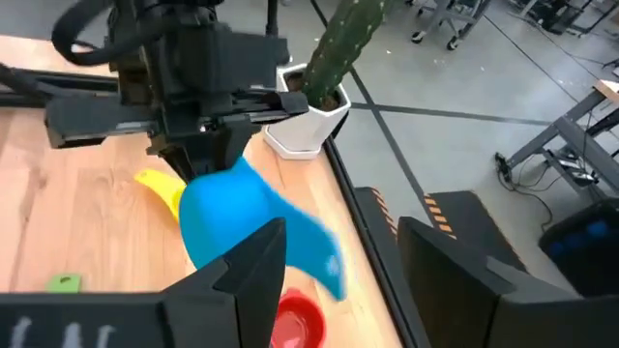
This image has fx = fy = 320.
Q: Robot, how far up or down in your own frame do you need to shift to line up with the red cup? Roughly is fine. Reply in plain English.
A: Jog 30 cm down.
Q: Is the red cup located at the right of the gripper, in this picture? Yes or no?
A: No
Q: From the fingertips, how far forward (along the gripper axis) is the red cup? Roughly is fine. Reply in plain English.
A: Looks like 24 cm.
